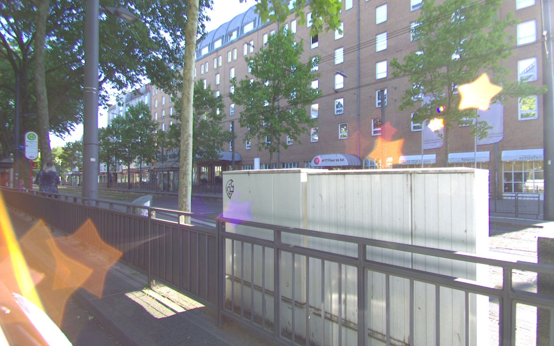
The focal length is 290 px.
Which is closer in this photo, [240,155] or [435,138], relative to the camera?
[435,138]

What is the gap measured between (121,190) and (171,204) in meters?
22.8

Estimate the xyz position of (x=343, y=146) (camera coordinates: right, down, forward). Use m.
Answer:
(7.28, -2.83, 32.20)

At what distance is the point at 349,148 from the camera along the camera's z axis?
104 feet

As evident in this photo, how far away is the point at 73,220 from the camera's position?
603 cm

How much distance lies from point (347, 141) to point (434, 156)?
8.88 metres

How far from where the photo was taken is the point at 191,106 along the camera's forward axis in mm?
4224

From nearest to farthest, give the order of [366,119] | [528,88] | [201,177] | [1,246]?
[1,246] < [528,88] < [366,119] < [201,177]

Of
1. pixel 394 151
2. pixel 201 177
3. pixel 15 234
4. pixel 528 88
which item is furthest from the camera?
pixel 201 177

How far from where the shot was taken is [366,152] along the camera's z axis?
30.4m

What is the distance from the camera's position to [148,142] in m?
37.9

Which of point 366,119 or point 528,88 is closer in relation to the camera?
point 528,88

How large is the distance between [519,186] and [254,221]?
91.4ft

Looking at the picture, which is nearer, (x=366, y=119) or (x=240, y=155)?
(x=366, y=119)

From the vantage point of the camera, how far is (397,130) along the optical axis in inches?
1114

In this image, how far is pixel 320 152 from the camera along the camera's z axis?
1351 inches

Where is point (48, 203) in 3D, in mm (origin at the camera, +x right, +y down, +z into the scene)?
(-5919, 771, 7589)

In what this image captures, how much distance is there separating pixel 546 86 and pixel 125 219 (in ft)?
53.5

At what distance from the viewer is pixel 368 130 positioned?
30338mm

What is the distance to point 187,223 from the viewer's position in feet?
31.7

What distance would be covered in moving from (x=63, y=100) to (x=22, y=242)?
55.2 ft

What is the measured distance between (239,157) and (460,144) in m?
28.5

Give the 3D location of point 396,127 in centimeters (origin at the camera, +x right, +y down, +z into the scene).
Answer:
(1148, -425, 2835)
